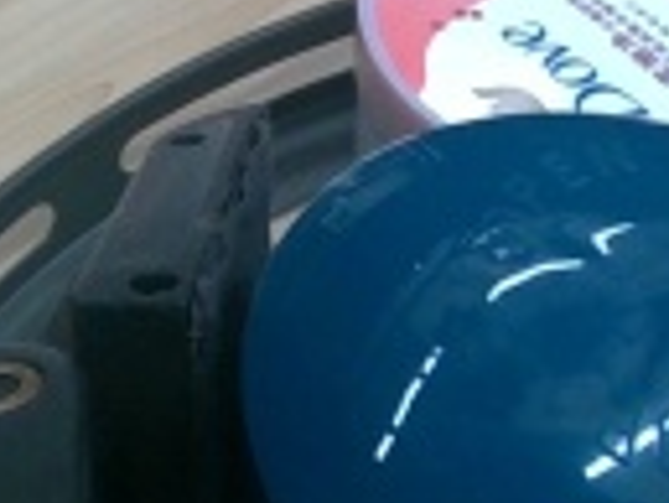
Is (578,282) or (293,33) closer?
(578,282)

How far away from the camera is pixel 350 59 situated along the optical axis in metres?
0.319

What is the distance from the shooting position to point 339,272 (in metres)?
0.079

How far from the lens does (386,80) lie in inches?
8.95

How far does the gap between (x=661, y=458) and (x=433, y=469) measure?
14 mm

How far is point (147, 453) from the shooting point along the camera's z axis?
0.261 feet

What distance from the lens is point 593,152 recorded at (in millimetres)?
81

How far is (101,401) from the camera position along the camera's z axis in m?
0.079

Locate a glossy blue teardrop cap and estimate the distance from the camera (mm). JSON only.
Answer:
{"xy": [619, 401], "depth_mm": 72}

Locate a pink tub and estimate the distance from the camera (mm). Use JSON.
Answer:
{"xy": [573, 12], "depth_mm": 237}

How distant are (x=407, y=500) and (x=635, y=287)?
0.067 feet

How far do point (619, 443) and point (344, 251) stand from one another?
0.075ft

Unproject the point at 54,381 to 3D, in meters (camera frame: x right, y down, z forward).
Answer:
(-0.018, 0.008, 0.076)

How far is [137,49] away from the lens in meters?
0.325

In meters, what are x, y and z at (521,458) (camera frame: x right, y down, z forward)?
(0.012, 0.013, 0.071)

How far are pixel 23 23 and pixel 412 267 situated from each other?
11.02 inches

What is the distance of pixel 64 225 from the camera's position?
274 mm
